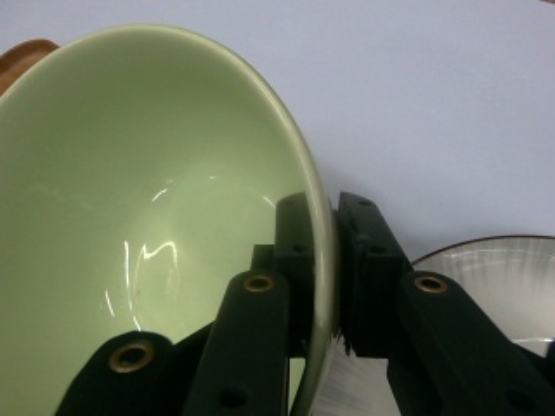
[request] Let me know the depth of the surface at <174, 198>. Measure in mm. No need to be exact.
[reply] 169mm
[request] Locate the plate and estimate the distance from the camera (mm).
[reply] <545, 286>, 160mm
